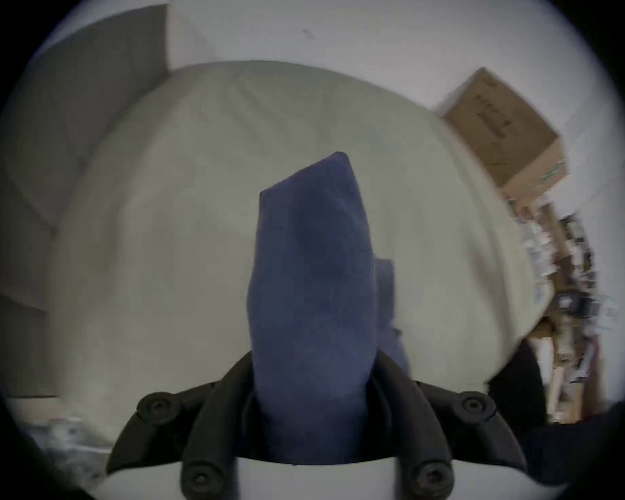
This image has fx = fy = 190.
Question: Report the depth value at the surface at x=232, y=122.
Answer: about 310 mm

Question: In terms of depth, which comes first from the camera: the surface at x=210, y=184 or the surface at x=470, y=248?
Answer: the surface at x=210, y=184

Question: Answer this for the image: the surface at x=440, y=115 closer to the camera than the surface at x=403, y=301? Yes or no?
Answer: no

